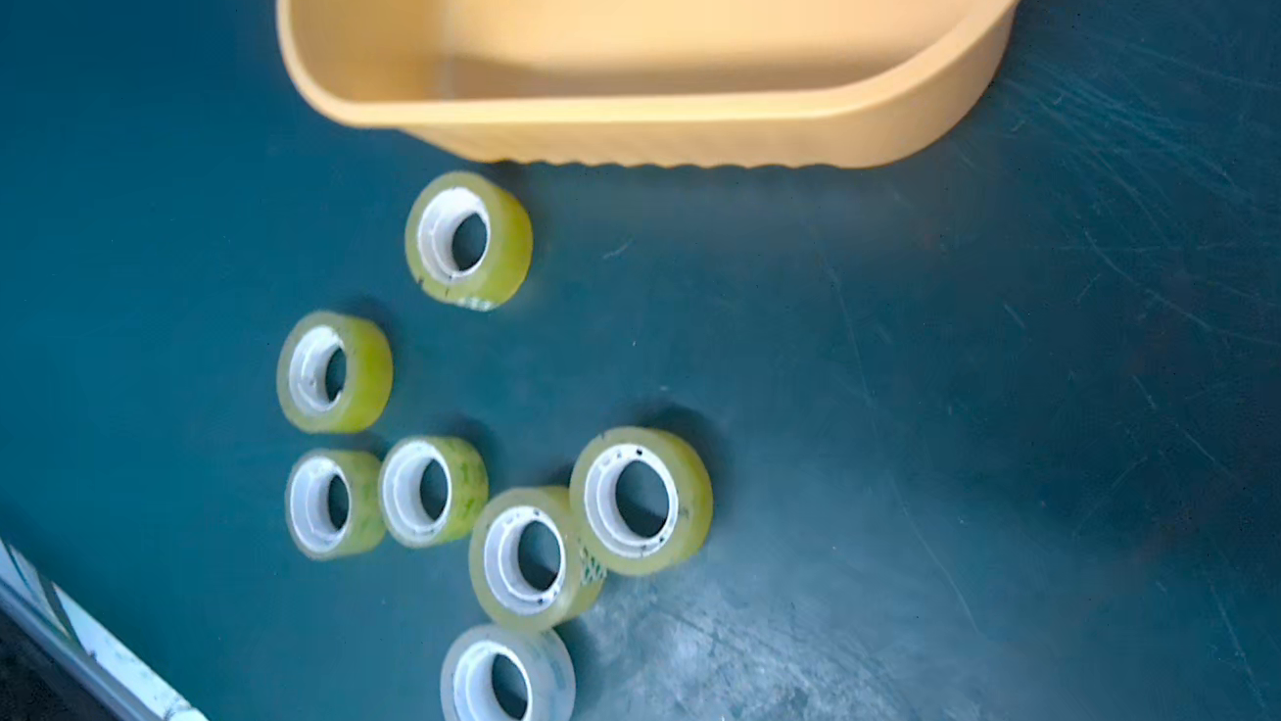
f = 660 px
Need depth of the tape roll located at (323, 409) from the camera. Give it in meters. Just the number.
0.282

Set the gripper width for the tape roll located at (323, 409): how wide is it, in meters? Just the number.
0.051

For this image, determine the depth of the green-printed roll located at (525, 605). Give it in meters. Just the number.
0.237

